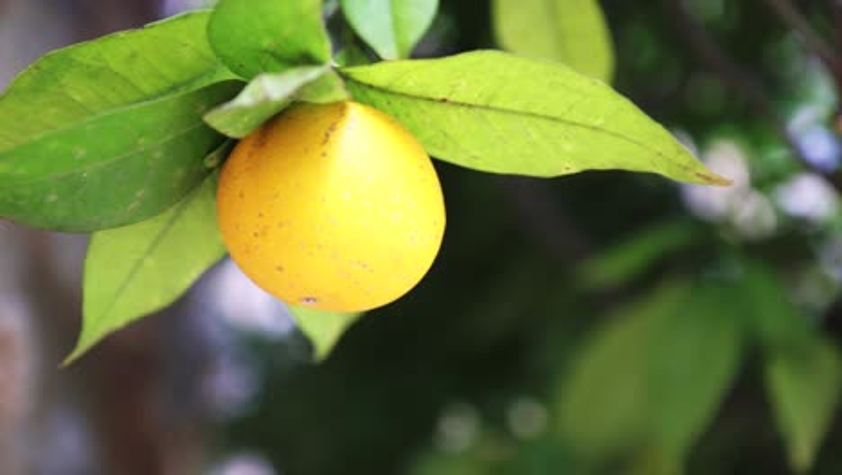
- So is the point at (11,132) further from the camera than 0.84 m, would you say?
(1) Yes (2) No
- (2) No
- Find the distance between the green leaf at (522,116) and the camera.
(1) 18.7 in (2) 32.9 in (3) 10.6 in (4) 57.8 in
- (1) 18.7 in
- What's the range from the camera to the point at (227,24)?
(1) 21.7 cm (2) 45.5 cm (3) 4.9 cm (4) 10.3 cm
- (2) 45.5 cm
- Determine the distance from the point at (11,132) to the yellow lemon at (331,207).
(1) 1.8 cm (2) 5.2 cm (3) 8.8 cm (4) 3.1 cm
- (3) 8.8 cm
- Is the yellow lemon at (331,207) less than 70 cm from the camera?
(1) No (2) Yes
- (2) Yes
